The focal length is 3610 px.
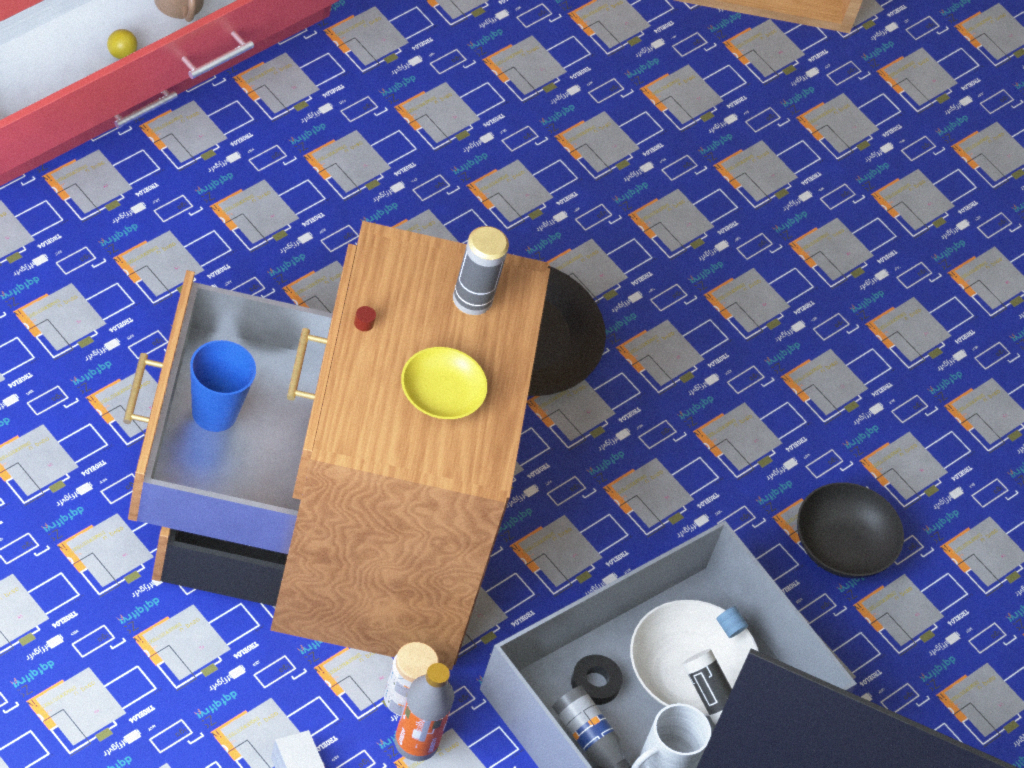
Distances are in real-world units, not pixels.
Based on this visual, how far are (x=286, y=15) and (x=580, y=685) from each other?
1.045 metres

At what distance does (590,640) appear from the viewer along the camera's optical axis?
5.016 metres

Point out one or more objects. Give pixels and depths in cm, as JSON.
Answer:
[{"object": "jar", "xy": [407, 672], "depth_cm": 481.4}]

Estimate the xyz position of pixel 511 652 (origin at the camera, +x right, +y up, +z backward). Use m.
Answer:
(-0.001, -0.364, -4.894)

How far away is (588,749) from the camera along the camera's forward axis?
4854mm

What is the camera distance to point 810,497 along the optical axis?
5.169 metres

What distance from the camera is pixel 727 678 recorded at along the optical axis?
16.437ft

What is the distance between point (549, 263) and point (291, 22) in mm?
541

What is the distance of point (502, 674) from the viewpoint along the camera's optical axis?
4.865 m

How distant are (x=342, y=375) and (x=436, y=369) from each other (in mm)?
124

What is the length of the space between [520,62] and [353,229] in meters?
0.435

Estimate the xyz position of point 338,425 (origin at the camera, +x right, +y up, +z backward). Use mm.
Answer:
(-222, -53, -4625)

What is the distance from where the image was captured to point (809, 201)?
5.530m

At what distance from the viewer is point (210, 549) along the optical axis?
486.2cm

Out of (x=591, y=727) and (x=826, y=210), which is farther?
(x=826, y=210)

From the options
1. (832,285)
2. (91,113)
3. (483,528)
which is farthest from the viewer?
(832,285)

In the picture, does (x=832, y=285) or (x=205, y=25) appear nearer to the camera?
(x=205, y=25)

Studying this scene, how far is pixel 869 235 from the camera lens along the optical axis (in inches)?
217.03
